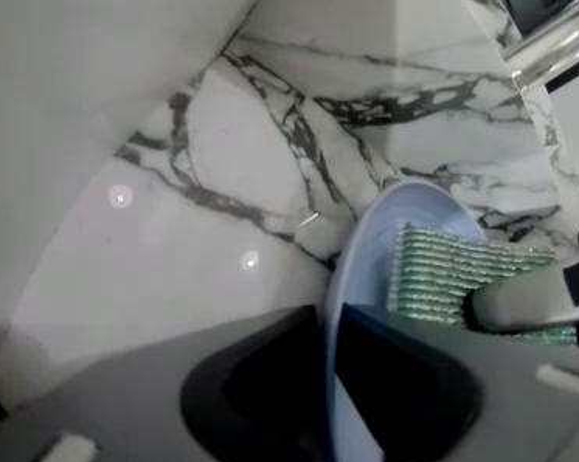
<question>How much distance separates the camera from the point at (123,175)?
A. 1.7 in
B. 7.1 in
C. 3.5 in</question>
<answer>C</answer>
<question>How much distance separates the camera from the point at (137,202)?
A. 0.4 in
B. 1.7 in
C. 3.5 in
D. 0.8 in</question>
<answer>C</answer>
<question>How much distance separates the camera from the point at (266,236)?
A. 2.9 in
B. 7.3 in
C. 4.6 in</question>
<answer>C</answer>
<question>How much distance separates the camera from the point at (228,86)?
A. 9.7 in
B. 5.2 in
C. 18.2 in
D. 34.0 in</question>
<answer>B</answer>
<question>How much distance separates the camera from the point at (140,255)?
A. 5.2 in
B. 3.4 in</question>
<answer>B</answer>
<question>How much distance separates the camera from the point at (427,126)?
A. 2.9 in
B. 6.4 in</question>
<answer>B</answer>
